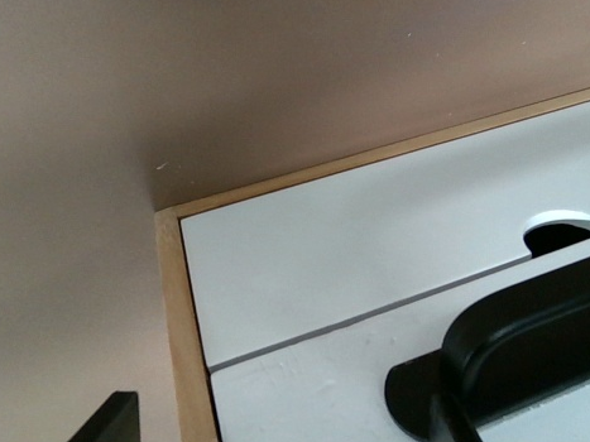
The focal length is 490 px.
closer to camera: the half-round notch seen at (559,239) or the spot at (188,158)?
The half-round notch seen at (559,239)

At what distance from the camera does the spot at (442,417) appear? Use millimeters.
Roughly 131 mm

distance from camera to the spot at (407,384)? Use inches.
Roughly 6.6 in

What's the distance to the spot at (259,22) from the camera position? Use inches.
Roughly 9.0 in

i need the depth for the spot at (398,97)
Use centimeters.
Roughly 27.5 cm

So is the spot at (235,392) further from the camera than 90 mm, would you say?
Yes

